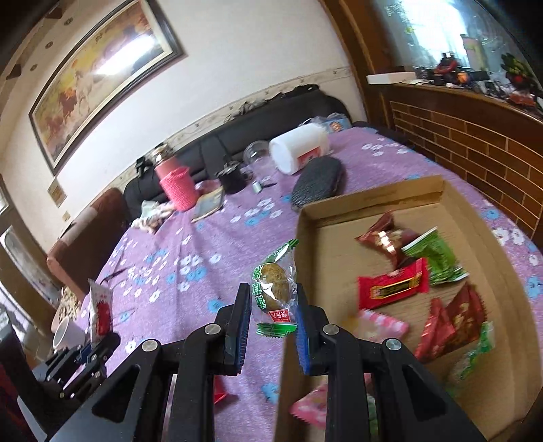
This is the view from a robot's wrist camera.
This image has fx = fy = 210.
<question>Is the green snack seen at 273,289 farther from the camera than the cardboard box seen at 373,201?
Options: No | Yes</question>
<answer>No</answer>
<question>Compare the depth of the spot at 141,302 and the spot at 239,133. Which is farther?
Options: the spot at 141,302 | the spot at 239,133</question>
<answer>the spot at 239,133</answer>
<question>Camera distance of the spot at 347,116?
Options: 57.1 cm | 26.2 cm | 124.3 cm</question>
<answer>124.3 cm</answer>
